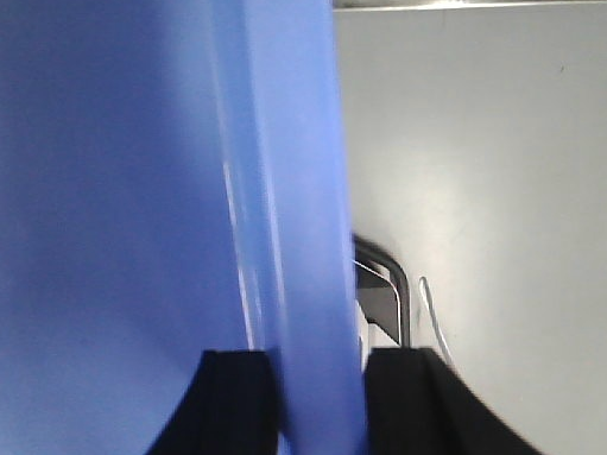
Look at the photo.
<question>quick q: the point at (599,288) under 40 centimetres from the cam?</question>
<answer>No</answer>
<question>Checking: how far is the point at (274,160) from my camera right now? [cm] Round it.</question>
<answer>10 centimetres</answer>
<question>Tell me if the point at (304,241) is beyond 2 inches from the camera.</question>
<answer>Yes</answer>
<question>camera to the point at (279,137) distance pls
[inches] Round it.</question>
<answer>4 inches</answer>
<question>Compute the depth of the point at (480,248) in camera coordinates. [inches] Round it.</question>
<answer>38 inches</answer>
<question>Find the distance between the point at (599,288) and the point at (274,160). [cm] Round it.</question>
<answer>98 centimetres</answer>
